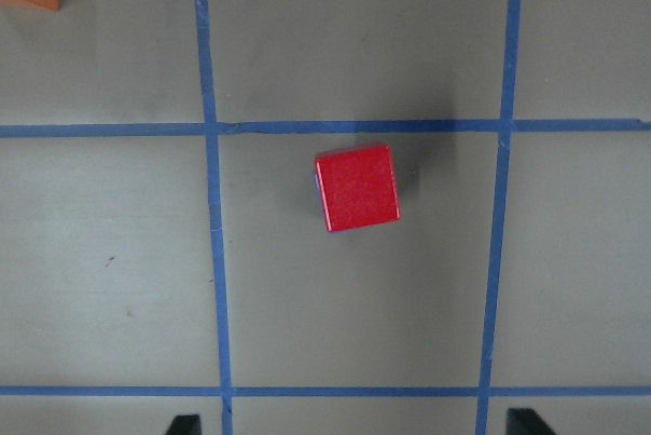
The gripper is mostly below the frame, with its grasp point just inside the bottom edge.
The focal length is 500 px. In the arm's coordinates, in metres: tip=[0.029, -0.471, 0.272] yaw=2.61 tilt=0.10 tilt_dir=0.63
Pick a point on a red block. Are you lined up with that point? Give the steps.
Red block: at (356, 176)
Going straight down, the gripper lands at: (340, 251)
Gap right in the picture ≈ 0.012 m
Gap up in the picture ≈ 0.067 m
Picture right, in the arm's axes = (cos(yaw), sin(yaw)) = (cos(2.61), sin(2.61)) = (-0.862, 0.507)
Picture up, in the arm's axes = (-sin(yaw), cos(yaw)) = (-0.507, -0.862)
Move = gap right × picture right + gap up × picture up = 0.012 × (-0.862, 0.507) + 0.067 × (-0.507, -0.862) = (-0.044, -0.052) m
Goal = tip + move = (0.029, -0.471) + (-0.044, -0.052) = (-0.015, -0.523) m
Distance to move = √((-0.044)² + (-0.052)²) = 0.068 m
Lined up (within 0.02 m)? 0.068 ≥ 0.02, so no
